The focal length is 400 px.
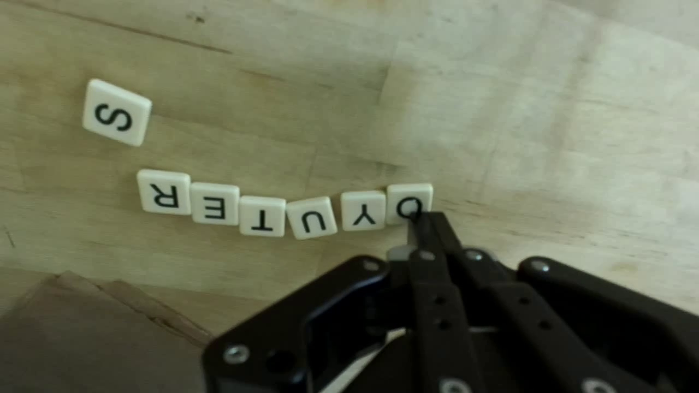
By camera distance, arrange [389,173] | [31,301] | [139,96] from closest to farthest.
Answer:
[139,96] → [389,173] → [31,301]

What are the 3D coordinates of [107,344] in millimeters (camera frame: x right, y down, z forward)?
(-130, 78, 213)

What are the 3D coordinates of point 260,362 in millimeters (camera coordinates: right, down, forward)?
(-19, 34, 84)

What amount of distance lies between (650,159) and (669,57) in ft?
0.144

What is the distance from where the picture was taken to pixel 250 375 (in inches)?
3.22

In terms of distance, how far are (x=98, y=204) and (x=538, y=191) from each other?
7.20 inches

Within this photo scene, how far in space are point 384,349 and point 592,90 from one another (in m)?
0.120

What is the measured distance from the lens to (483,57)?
0.442 feet

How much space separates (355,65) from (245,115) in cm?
4.3

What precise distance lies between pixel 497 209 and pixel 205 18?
0.135 m

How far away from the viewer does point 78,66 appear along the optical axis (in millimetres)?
129

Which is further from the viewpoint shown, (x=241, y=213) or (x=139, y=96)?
(x=241, y=213)

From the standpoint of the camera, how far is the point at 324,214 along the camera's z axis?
16.8 cm

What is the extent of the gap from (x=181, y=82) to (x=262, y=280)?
0.101 m

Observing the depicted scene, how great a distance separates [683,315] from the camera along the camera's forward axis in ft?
0.323

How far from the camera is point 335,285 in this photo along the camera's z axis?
0.362ft

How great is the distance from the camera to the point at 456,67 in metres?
0.136

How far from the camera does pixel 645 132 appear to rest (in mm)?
157

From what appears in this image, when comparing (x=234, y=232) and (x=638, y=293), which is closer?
(x=638, y=293)

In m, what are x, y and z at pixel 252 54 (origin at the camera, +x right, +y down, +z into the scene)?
(-0.033, -0.047, 0.130)

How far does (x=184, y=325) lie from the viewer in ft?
0.692

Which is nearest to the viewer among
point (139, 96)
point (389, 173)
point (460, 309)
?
point (460, 309)

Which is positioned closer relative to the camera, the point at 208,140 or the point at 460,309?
the point at 460,309
